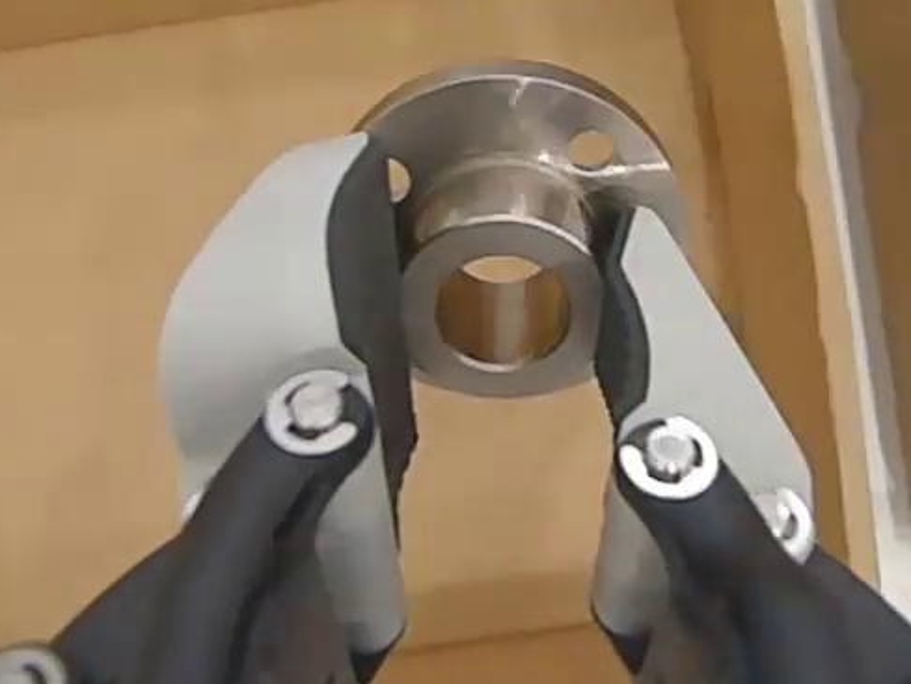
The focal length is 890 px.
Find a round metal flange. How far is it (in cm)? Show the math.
Location: (511, 159)
Edge pixels: (499, 62), (569, 385)
Apparent size = √((569 - 499)² + (385 - 62)²) = 330 px
Real size ≈ 5.1 cm
Distance from the camera = focal length × real size / apparent size = 890 × 5.1 / 330 = 13.8 cm
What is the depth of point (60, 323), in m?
0.271
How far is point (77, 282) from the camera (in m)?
0.272
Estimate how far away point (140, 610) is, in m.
0.078
